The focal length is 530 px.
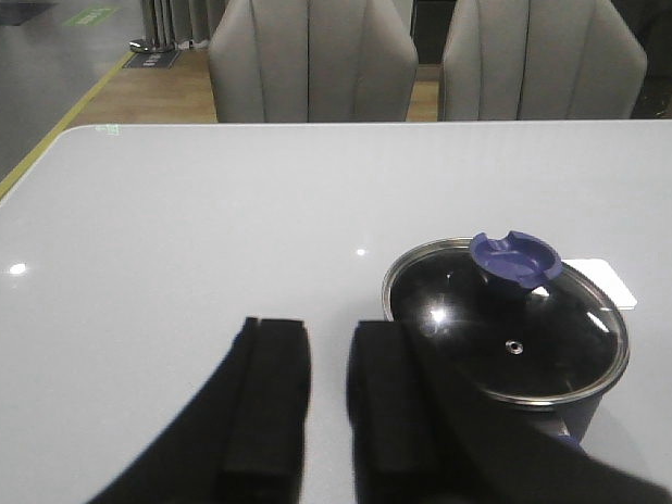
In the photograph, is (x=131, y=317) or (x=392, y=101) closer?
(x=131, y=317)

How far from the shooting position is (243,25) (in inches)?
45.78

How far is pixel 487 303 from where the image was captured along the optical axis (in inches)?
14.82

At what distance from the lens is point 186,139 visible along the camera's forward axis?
80.2 centimetres

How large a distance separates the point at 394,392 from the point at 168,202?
608 millimetres

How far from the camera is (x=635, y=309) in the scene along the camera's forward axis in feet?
1.714

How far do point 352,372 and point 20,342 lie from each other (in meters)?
0.459

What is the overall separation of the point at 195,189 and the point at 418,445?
0.641 m

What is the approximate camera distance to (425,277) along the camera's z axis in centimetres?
41.5

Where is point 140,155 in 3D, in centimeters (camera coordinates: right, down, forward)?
(-27.7, -13.7, 75.4)

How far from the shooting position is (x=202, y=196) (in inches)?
26.43

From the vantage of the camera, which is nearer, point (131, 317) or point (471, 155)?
point (131, 317)

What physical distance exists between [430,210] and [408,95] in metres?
0.641

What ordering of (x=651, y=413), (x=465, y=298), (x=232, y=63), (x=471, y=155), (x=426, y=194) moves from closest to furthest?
1. (x=465, y=298)
2. (x=651, y=413)
3. (x=426, y=194)
4. (x=471, y=155)
5. (x=232, y=63)

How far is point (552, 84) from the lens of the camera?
1284mm

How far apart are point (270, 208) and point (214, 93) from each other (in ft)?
2.092

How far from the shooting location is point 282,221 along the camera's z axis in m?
0.632

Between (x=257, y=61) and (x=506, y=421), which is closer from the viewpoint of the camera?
(x=506, y=421)

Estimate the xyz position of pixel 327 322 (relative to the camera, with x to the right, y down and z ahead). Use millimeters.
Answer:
(-8, 65, 495)

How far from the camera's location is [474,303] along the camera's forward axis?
37.8 cm

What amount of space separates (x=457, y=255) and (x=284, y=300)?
0.177 meters

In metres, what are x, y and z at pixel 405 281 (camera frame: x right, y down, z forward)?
(0.054, 0.023, 0.416)

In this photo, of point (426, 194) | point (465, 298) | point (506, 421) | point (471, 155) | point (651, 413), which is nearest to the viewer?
point (506, 421)
